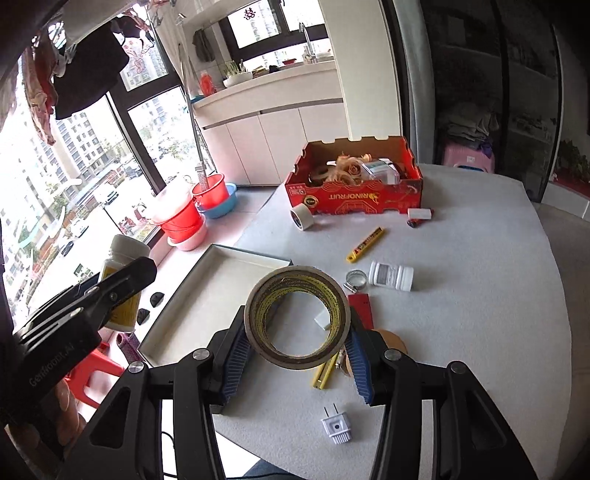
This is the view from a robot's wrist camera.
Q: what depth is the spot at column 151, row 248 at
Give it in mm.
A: 1417 mm
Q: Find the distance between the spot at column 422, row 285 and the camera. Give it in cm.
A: 33.4 cm
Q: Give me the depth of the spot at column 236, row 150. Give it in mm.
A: 1521 mm
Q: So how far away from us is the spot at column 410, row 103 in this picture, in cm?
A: 74.1 cm
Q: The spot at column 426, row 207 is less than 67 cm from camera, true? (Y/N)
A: Y
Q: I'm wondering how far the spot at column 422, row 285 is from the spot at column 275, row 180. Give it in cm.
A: 145.7 cm
